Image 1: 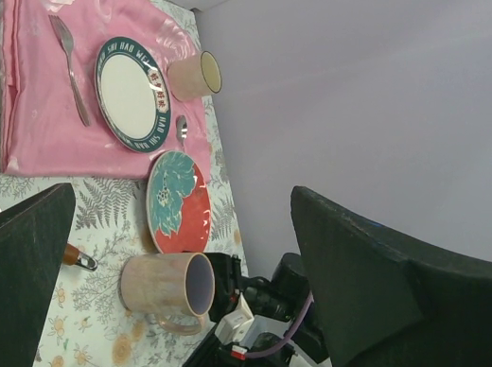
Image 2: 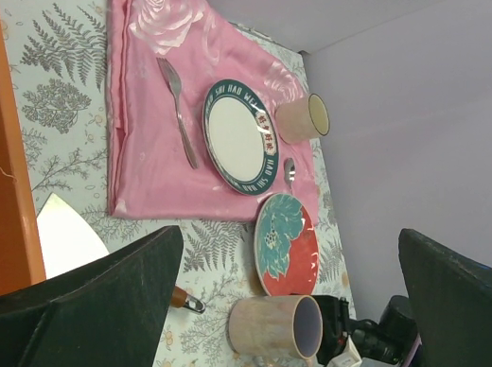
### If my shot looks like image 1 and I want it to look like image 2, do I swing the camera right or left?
left

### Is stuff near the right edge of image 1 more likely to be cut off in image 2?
yes

